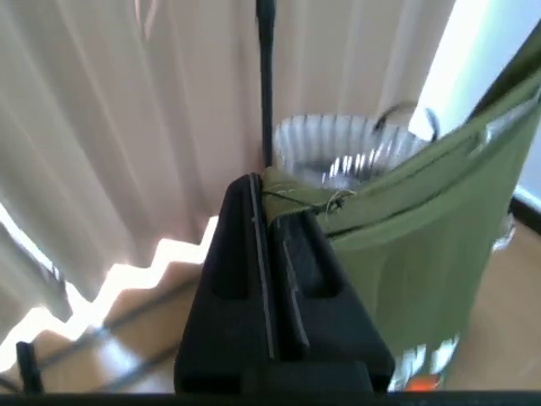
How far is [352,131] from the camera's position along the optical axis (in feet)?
3.294

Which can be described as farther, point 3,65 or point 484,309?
point 484,309

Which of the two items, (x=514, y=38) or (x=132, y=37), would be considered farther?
(x=514, y=38)

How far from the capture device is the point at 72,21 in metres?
0.608

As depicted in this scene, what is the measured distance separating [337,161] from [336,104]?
203mm

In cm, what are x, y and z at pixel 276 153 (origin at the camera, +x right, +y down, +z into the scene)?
(1.3, -12.0, 90.3)

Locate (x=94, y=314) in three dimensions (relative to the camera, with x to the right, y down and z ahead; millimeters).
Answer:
(-535, 337, 1072)

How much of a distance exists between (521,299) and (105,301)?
1.235 m

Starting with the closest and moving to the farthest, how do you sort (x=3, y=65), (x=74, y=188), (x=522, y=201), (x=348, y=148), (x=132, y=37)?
1. (x=3, y=65)
2. (x=132, y=37)
3. (x=74, y=188)
4. (x=348, y=148)
5. (x=522, y=201)

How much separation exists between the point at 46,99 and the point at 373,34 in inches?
34.10

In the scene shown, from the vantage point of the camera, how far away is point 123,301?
1.105 metres

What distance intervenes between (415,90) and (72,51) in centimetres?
117.8

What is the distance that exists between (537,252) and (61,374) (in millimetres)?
1488

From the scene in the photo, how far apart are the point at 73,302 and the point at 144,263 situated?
23.1 centimetres

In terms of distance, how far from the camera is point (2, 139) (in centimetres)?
65.2

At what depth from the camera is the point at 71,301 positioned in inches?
40.26

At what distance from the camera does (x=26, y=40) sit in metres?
0.564

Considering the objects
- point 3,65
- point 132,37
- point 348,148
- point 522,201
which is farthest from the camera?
point 522,201

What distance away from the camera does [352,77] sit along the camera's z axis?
1126 millimetres

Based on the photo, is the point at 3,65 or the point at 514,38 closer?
the point at 3,65

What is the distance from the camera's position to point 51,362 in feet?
3.222

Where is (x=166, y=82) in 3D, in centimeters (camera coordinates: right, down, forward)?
(-22.6, -26.1, 78.1)

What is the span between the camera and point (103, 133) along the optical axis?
77.5 cm
